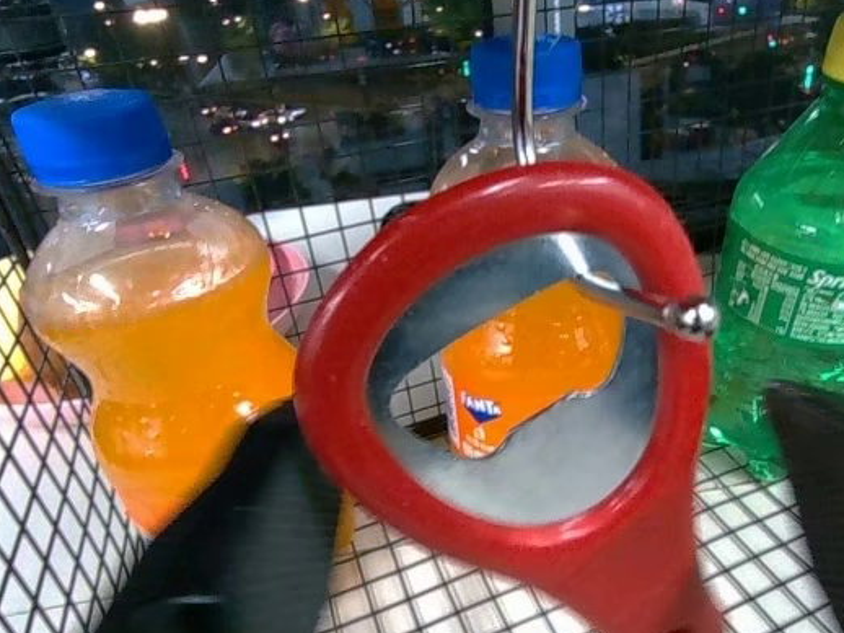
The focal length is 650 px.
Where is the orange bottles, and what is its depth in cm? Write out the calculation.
Location: (147, 322)
Opposite edges: (46, 342), (258, 235)
Size in the image = √((258 - 46)² + (342 - 235)²) = 237 px
Physical size ≈ 5.8 cm
Depth = focal length · physical size / size in the image = 650 · 5.8 / 237 = 15.9 cm
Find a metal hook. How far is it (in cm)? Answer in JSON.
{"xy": [639, 297], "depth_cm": 7.3}
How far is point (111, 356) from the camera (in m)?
0.159
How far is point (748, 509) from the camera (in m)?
0.240
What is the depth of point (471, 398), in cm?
22.4
